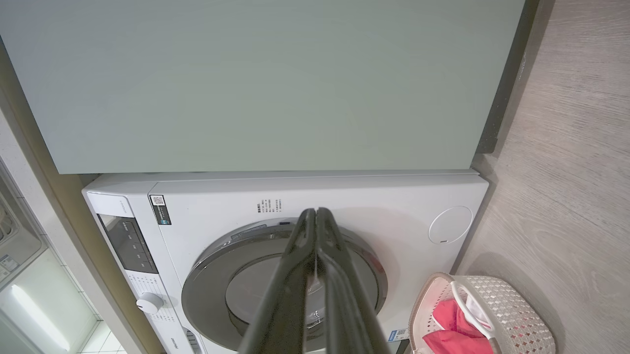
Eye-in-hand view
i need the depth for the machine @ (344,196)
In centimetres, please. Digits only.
50.6
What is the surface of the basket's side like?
The basket's side is covered in rows of small holes.
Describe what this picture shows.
A dark two-fingered gripper is in front of a white front-loading washing machine, with a pale green-grey panel beside it and a basket of pink and white cloth on the floor, all seen sideways.
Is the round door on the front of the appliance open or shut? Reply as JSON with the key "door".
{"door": "shut"}
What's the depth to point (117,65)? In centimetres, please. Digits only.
35.4
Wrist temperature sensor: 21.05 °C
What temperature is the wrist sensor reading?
21.05 °C
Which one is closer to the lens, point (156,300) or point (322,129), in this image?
point (322,129)
